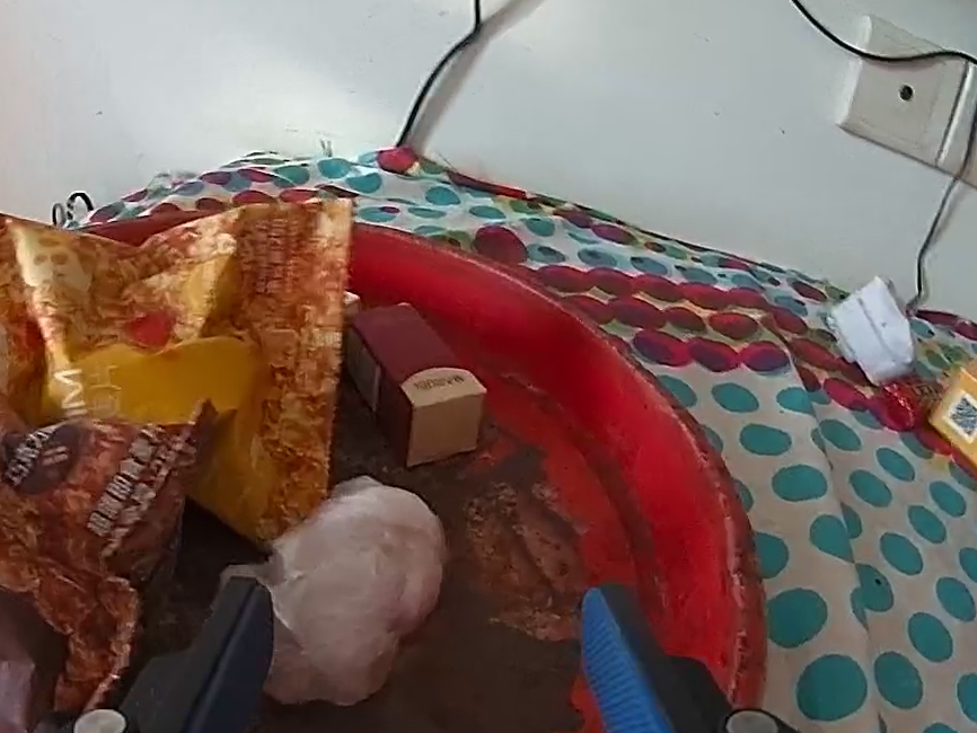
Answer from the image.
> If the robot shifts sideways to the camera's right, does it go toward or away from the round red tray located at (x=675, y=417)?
Toward.
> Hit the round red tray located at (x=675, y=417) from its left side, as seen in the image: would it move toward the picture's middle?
No.
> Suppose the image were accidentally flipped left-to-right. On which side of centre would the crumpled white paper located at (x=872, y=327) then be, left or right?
Left.
